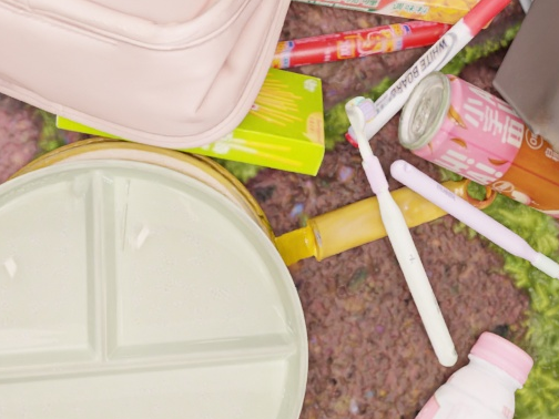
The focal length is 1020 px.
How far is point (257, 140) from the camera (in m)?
0.62
